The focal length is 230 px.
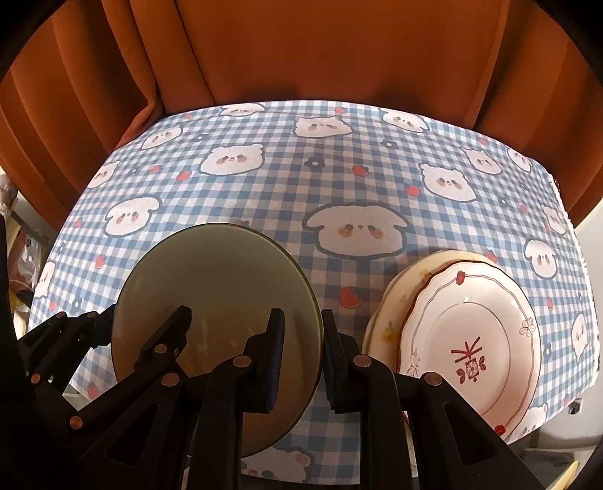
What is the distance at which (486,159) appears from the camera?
338 millimetres

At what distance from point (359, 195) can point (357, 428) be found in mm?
259

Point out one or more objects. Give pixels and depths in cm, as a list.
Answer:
- white plate (470, 339): 16.4 cm
- cream plate (387, 302): 17.1 cm

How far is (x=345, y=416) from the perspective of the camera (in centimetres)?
16.6

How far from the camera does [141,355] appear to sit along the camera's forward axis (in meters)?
0.09

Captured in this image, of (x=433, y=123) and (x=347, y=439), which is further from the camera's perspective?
(x=433, y=123)

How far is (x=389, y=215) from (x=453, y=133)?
328mm

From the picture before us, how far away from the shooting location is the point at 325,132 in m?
0.35

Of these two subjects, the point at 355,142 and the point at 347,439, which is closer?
the point at 347,439

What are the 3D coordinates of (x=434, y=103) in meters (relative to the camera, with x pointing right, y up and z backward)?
(0.289, 0.332, -0.351)

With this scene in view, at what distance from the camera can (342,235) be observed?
0.824 ft

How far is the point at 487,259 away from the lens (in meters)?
0.18

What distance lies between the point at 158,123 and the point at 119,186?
0.23 metres

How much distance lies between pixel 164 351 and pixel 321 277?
163mm

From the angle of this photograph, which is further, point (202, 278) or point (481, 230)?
point (481, 230)

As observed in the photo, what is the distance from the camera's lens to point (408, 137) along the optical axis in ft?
1.16

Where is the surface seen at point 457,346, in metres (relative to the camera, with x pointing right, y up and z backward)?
(0.142, -0.080, -0.163)

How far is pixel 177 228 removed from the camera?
0.864 ft
